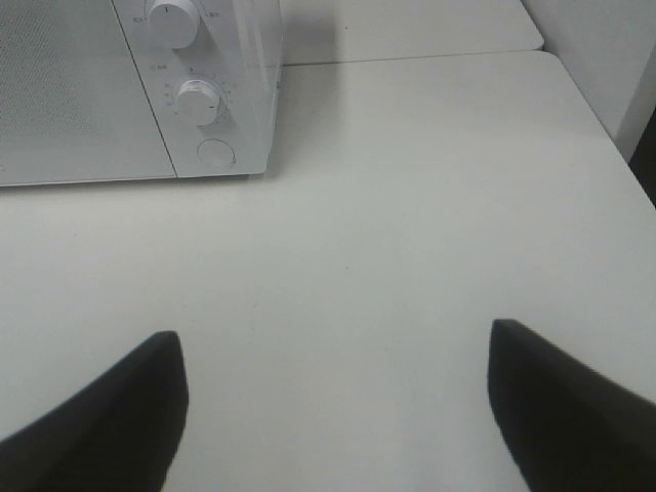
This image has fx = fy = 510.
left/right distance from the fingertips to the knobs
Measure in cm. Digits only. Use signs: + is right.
-10.5

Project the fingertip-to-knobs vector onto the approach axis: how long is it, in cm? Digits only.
35.2

